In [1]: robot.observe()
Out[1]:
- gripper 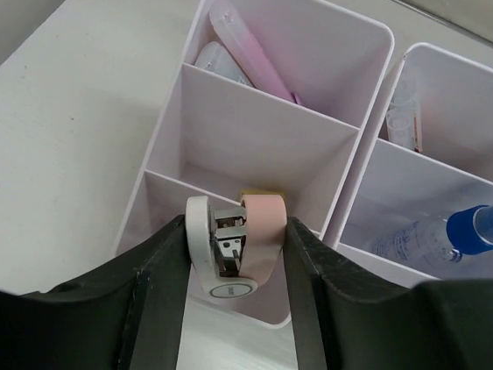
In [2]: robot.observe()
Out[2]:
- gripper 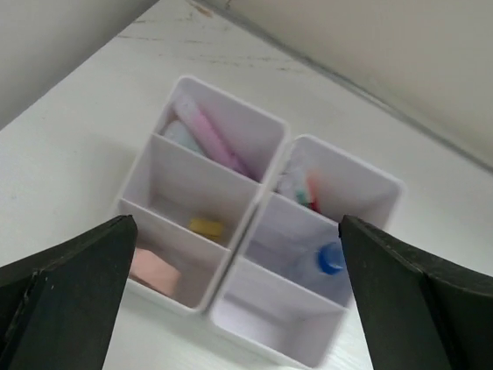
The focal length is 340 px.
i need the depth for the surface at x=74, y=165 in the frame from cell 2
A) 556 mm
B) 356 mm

B)

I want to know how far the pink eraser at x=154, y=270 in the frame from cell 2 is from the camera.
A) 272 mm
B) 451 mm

A)

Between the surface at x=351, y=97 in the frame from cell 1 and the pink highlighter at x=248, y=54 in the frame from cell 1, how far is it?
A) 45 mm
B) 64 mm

B)

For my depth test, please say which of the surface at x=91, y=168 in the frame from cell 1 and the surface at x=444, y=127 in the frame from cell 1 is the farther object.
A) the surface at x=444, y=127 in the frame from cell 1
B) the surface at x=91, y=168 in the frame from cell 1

B)

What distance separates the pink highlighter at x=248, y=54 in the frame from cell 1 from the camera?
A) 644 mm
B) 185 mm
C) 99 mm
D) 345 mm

B)

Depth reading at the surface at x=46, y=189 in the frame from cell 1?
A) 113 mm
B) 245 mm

B)

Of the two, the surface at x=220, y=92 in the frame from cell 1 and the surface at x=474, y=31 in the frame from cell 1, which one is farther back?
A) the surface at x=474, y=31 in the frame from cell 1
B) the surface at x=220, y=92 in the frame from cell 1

A)

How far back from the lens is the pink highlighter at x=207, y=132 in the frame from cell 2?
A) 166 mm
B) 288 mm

B)

